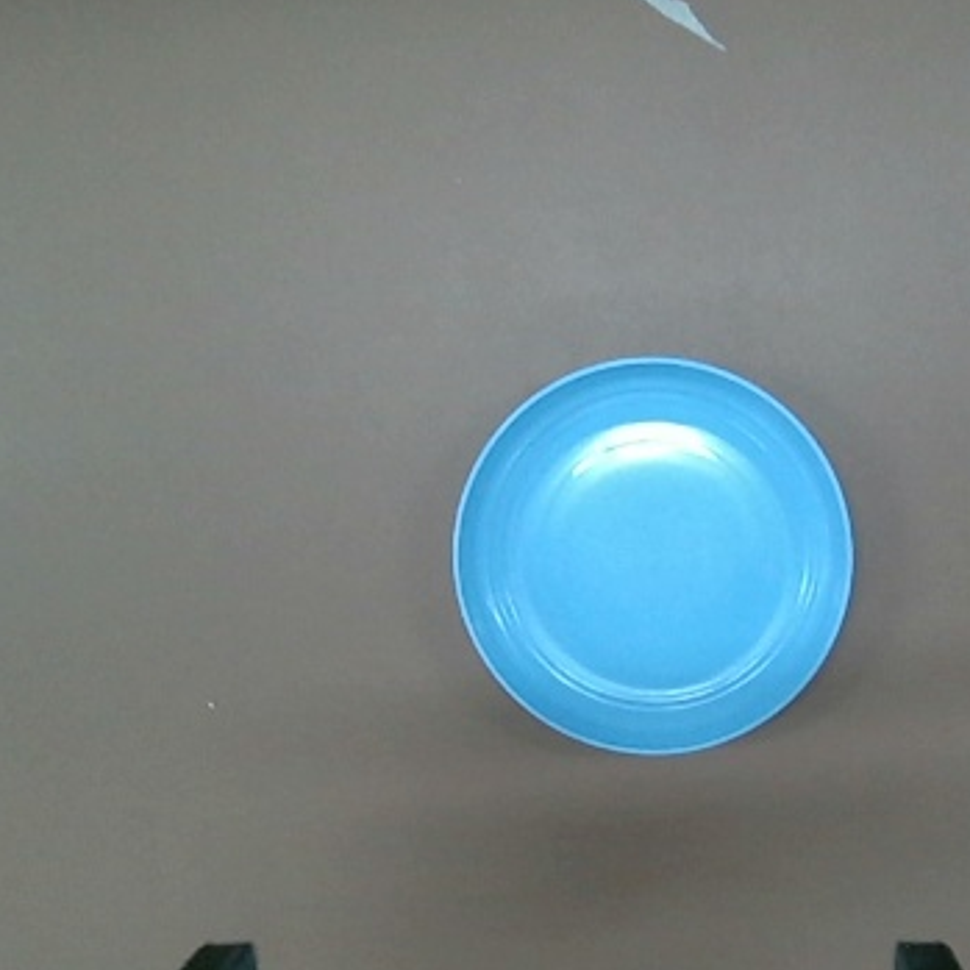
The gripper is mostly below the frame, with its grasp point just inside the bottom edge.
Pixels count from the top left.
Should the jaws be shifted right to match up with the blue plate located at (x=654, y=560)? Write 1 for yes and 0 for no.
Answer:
1
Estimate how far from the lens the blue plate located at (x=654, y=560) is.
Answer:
~55.6 cm.
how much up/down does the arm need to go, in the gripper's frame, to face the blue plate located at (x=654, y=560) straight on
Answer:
2.8 cm up.
